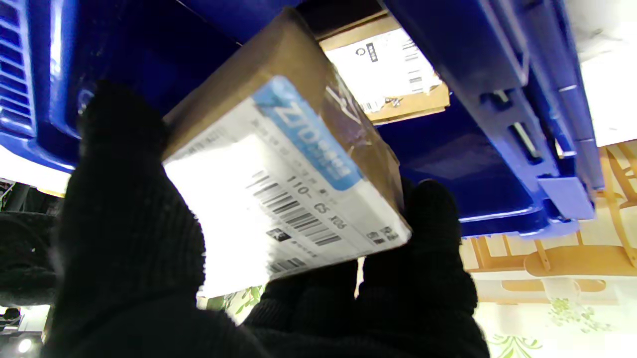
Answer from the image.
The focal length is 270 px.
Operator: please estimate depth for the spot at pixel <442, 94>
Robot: About 22.1 centimetres
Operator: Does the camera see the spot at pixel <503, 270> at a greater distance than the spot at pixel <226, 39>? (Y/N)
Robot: Y
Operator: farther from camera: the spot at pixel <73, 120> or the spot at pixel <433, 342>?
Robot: The spot at pixel <73, 120>
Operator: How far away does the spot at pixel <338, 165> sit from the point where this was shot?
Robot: About 8.3 centimetres
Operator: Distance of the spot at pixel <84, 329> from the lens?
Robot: About 4.9 centimetres
